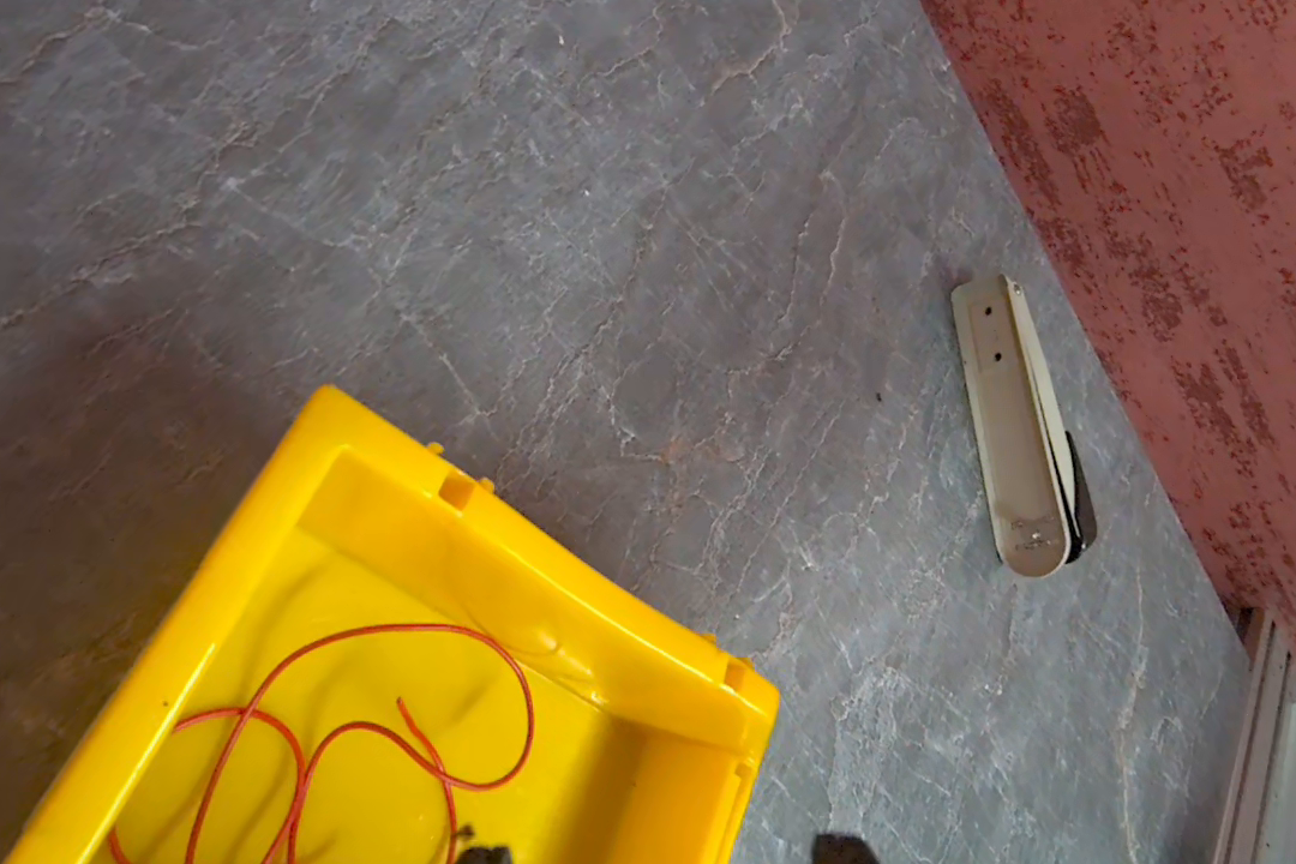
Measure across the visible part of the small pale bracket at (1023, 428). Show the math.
True size ≈ 15.3 cm
Endpoints: (991, 276), (1053, 571)
Size in pixels = √((1053 − 991)² + (571 − 276)²) = 301 px
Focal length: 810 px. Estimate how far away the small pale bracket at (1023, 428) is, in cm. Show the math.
Depth = focal length × true size ÷ size in pixels = 810 × 15.3 ÷ 301 = 41.2 cm
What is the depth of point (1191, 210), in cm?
53.3
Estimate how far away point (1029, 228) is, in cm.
54.1
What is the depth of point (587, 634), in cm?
20.7
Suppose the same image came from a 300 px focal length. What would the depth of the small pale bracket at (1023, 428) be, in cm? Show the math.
Depth = focal length × true size ÷ size in pixels = 300 × 15.3 ÷ 301 = 15.2 cm
